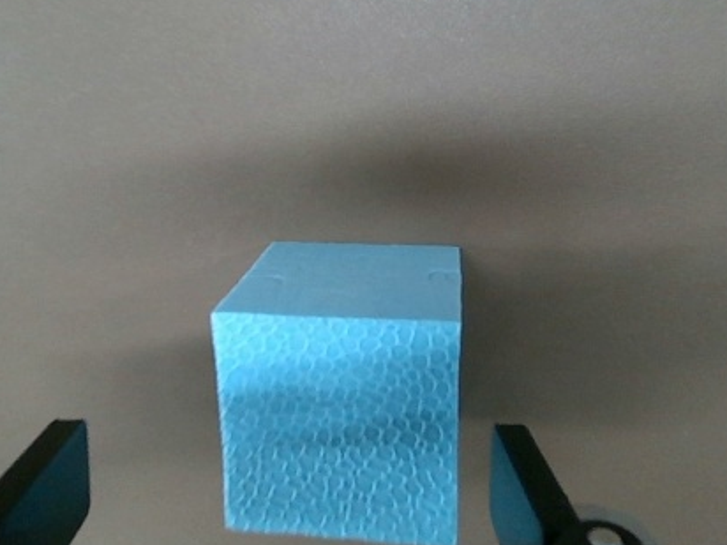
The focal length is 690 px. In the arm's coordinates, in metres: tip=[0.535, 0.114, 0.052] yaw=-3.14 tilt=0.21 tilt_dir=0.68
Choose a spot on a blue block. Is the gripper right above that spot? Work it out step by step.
Blue block: pixel (339, 410)
Going straight down, the gripper lands at: (292, 437)
Offset right in the picture ≈ 0.012 m
Offset up in the picture ≈ 0.009 m
Picture right, in the arm's axes = (cos(yaw), sin(yaw)) = (cos(-3.14), sin(-3.14)) = (-1.000, -0.002)
Picture up, in the arm's axes = (-sin(yaw), cos(yaw)) = (0.002, -1.000)
Move = offset right × picture right + offset up × picture up = 0.012 × (-1.000, -0.002) + 0.009 × (0.002, -1.000) = (-0.012, -0.009) m
Goal = tip + move = (0.535, 0.114) + (-0.012, -0.009) = (0.523, 0.105) m
Length of the move = √((-0.012)² + (-0.009)²) = 0.015 m
Lined up (within 0.02 m)? 0.015 < 0.02, so yes
